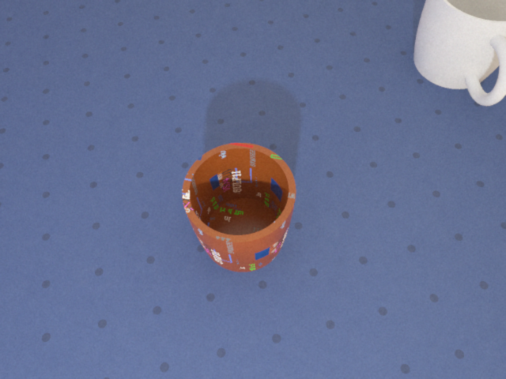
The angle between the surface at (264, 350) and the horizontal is 0°.
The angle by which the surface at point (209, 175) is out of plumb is 2°.
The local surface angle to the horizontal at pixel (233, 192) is 85°.
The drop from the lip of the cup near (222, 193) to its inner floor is 63 millimetres.
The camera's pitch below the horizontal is 61°.
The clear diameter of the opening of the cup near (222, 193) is 62 millimetres.
